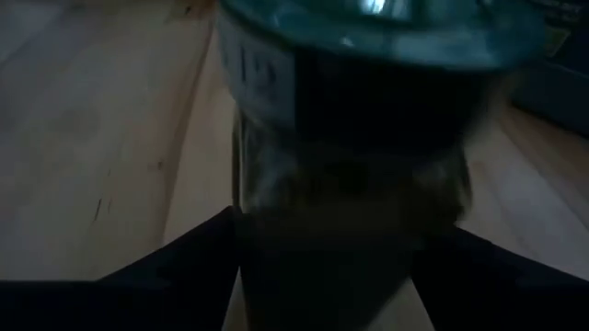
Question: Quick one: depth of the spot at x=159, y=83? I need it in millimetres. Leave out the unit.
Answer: 212

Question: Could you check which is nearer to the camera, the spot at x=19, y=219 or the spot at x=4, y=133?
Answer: spot at x=19, y=219

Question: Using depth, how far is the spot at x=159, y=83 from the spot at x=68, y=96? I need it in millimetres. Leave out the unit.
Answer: 57

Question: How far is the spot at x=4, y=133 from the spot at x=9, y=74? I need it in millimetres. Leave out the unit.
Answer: 69

